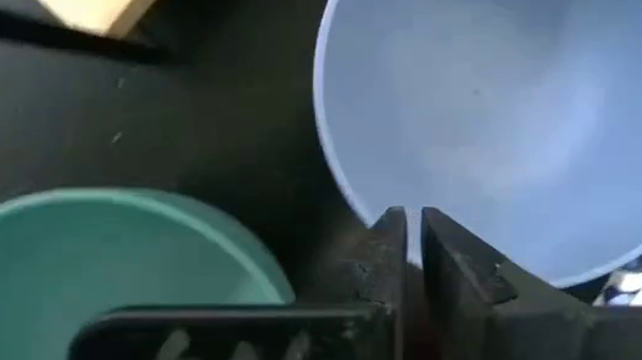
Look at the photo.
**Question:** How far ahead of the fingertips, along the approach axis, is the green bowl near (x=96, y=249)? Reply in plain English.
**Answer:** Along the tool axis, the green bowl near (x=96, y=249) sits beyond the tool tip by 6.7 cm.

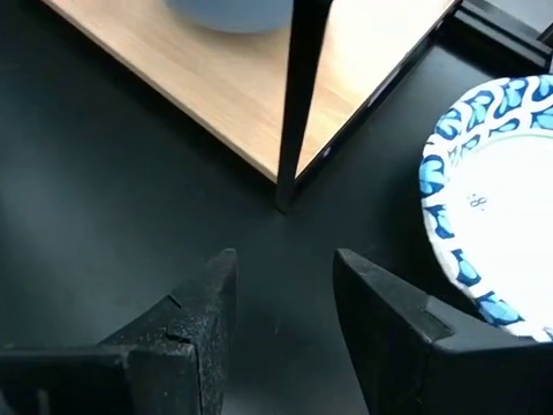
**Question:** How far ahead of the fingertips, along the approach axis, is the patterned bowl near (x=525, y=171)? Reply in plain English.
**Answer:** Along the tool axis, the patterned bowl near (x=525, y=171) sits beyond the tool tip by 15.3 cm.

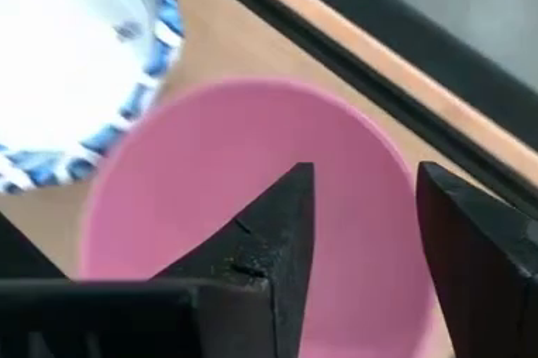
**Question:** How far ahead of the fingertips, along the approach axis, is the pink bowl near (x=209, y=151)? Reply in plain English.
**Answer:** Along the tool axis, the pink bowl near (x=209, y=151) sits beyond the tool tip by 9.6 cm.

